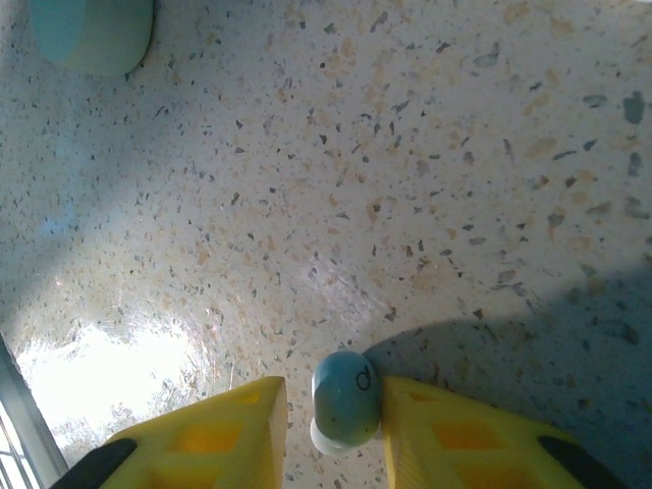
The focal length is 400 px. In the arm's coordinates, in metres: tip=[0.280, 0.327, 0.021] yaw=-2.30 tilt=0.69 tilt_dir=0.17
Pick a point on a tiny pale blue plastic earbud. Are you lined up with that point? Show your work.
Tiny pale blue plastic earbud: pixel (344, 381)
Spot straight below the gripper: (333, 396)
Offset right in the image ~ 0.003 m
Offset up in the image ~ 0.004 m
Image right, in the arm's axes = (cos(yaw), sin(yaw)) = (cos(-2.30), sin(-2.30)) = (-0.666, -0.746)
Image up, in the arm's axes = (-sin(yaw), cos(yaw)) = (0.746, -0.666)
Move = offset right * image right + offset up * image up = 0.003 * (-0.666, -0.746) + 0.004 * (0.746, -0.666) = (0.001, -0.005) m
Goal = tip + move = (0.280, 0.327) + (0.001, -0.005) = (0.281, 0.322) m
Distance to move = sqrt(0.001**2 + (-0.005)**2) = 0.005 m
Lined up (within 0.02 m)? 0.005 < 0.02, so yes
